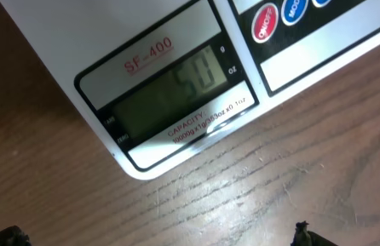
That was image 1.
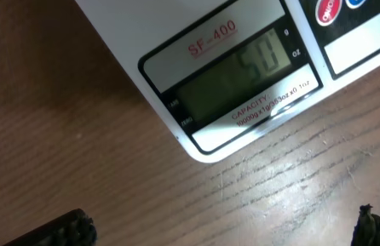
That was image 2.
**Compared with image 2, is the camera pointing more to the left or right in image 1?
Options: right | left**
right

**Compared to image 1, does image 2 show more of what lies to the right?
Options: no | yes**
no

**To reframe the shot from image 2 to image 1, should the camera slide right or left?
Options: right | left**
right

